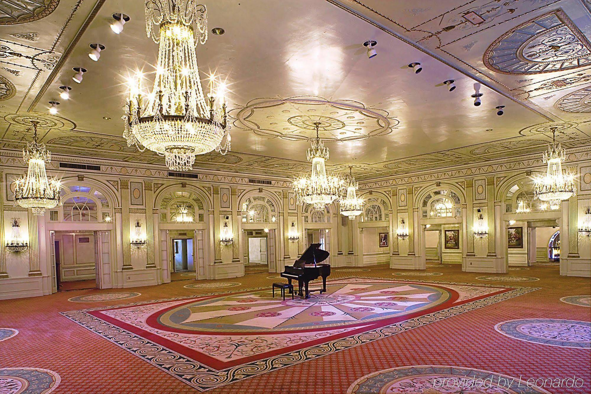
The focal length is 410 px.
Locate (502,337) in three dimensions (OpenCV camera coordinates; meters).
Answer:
(3.15, 2.15, 6.18)

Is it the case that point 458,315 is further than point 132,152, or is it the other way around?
point 132,152

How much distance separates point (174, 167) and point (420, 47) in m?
3.84

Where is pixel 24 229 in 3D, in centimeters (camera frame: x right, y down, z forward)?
(-812, 98, 1212)

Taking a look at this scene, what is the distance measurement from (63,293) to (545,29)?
45.7 feet

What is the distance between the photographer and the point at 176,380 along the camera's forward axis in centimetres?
484

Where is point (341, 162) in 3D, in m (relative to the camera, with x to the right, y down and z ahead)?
(1.73, -1.30, 15.24)

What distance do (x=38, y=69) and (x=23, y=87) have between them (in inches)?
44.0

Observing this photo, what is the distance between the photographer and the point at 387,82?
7.16 m

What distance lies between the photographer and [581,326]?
668 cm

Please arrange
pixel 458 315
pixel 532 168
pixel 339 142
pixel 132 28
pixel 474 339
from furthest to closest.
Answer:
pixel 532 168 > pixel 339 142 > pixel 458 315 > pixel 474 339 > pixel 132 28

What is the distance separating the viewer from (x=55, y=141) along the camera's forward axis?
11305 millimetres

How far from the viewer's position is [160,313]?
891cm

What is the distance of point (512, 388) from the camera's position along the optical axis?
4.27 metres

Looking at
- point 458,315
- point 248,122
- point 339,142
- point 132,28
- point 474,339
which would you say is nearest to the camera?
point 132,28

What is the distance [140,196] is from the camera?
1447 cm

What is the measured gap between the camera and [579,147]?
1366 cm

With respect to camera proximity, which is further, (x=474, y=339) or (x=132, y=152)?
(x=132, y=152)

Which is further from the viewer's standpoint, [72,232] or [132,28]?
[72,232]

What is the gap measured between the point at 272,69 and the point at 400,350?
15.3 feet

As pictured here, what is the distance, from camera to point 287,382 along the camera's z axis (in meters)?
4.62

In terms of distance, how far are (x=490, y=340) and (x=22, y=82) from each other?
861 cm

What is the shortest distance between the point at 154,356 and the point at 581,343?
606cm
